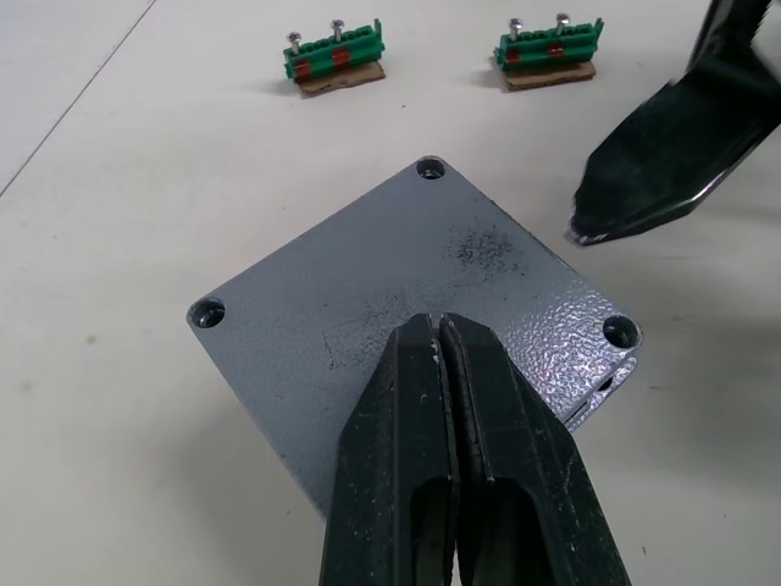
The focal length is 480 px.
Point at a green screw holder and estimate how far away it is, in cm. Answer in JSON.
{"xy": [321, 57], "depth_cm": 22.2}
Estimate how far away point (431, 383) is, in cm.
7.3
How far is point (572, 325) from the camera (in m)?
0.11
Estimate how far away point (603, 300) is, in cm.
10.8
